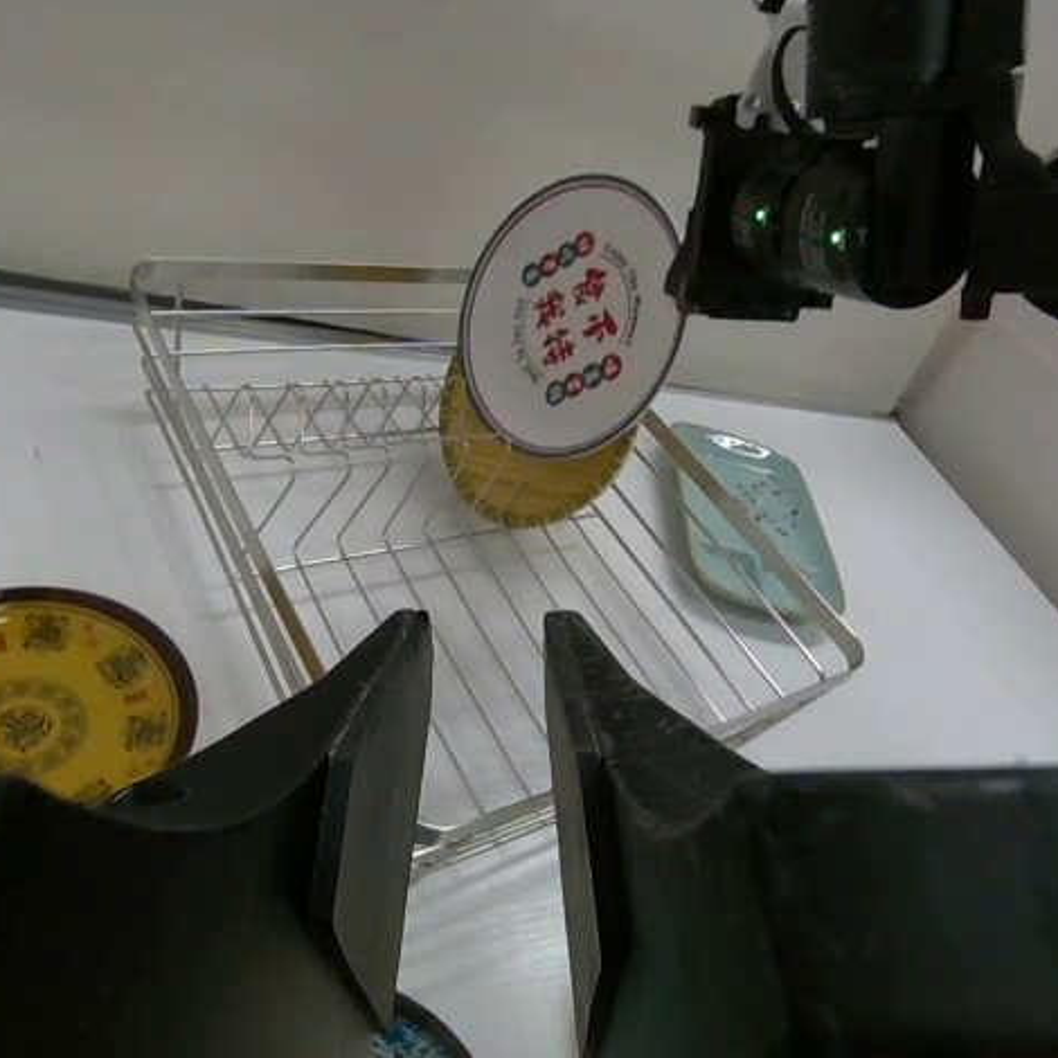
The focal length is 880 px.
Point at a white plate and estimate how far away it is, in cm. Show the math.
Location: (568, 316)
Edges: (563, 182), (579, 454)
Apparent size = sqrt((579 - 563)^2 + (454 - 182)^2) = 272 px
Physical size: about 16.7 cm
Depth = focal length * physical size / apparent size = 880 * 16.7 / 272 = 54.0 cm
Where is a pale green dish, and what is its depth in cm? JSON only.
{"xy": [764, 478], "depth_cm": 78.6}
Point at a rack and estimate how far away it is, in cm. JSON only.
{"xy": [298, 422], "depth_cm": 65.0}
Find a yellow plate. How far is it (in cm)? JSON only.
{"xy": [57, 687], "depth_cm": 43.3}
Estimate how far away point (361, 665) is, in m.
0.12
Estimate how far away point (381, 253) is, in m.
0.72
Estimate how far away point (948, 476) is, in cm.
101.4
